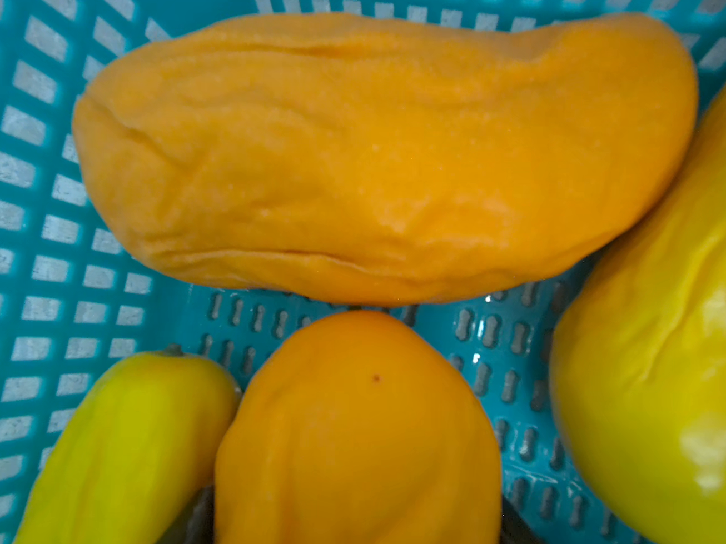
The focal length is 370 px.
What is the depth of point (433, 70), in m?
0.078
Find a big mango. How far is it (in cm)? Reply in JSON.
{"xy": [717, 371], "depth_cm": 7.1}
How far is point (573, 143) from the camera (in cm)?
7.9
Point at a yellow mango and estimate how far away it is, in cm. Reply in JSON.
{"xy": [128, 466], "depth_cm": 9.0}
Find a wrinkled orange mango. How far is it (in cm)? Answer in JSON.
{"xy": [358, 459], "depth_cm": 6.6}
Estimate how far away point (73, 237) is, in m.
0.111
